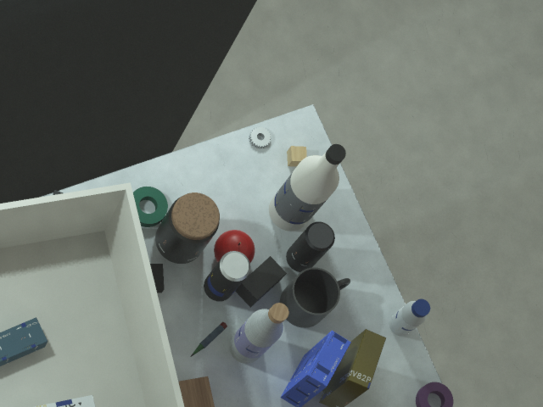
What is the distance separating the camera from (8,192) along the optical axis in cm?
368.5

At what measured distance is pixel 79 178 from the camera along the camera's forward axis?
381.5cm

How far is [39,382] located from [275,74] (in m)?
1.544

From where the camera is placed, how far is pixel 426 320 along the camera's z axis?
13.195 feet

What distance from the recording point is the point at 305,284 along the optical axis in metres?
2.949

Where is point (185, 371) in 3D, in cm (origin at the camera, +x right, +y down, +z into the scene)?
(-14.7, 28.7, 284.7)

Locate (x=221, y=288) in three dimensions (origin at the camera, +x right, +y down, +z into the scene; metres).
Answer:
(-0.084, 0.144, 2.831)

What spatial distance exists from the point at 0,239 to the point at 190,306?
34.9 centimetres

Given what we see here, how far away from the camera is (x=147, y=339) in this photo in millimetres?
2719

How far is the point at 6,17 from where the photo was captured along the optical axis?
2.737 m

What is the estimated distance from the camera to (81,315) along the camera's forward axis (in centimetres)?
283.0

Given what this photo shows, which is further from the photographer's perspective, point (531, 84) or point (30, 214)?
point (531, 84)

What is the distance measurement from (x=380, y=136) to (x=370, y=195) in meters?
0.160

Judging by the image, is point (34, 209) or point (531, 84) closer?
point (34, 209)

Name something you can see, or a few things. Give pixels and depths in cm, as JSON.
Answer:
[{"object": "bottle", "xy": [258, 333], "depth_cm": 273.8}]

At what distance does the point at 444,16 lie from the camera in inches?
169.68

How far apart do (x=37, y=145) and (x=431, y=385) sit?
102.3cm

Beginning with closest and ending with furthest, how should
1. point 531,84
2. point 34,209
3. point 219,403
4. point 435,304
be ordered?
1. point 34,209
2. point 219,403
3. point 435,304
4. point 531,84
